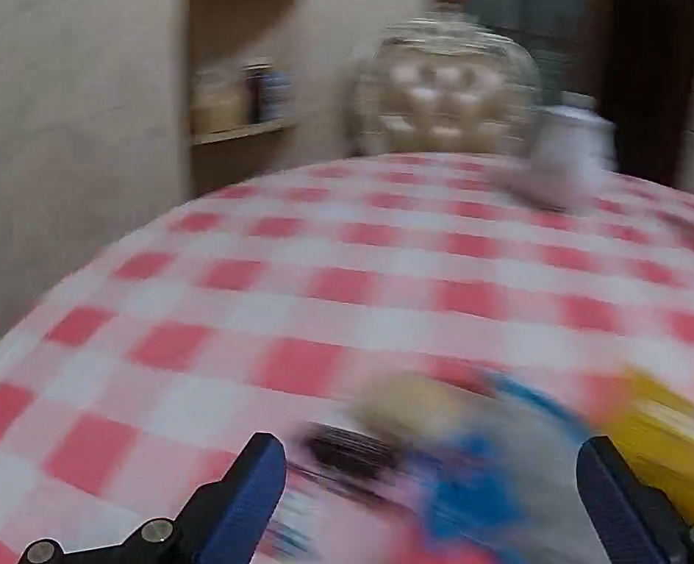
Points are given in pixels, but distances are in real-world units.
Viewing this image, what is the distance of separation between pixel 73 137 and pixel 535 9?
5.430 ft

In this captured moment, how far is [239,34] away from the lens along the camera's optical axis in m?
1.067

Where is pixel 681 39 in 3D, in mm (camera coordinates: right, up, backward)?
(1687, 1372, -1667)

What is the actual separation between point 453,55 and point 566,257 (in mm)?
999

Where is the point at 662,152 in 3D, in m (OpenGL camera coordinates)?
(1.693, 0.765, -1.985)

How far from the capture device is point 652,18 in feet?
5.920

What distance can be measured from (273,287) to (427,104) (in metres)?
1.032

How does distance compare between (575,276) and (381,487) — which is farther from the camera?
(575,276)

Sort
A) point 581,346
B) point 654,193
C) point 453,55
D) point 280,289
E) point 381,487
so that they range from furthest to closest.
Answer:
point 453,55 > point 654,193 > point 280,289 > point 581,346 > point 381,487

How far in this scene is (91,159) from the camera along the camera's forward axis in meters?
0.839

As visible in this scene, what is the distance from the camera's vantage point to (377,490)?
22.7cm

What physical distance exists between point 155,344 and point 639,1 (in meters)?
2.790

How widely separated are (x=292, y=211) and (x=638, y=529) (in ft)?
1.863

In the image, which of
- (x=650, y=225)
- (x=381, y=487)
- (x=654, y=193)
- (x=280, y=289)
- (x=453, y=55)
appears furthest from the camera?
(x=453, y=55)

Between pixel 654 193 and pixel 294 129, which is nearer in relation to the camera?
pixel 654 193

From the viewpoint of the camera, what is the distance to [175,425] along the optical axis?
27.1 cm

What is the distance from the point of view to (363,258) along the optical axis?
0.473m

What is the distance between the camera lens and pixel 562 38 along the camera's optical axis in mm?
1534

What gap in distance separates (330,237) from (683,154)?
2.319 m

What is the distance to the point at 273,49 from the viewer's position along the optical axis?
1132mm

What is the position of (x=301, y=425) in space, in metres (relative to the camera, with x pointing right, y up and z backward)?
(-0.031, -0.088, -0.272)

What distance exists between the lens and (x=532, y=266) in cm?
45.7

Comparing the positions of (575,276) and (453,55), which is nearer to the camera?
(575,276)
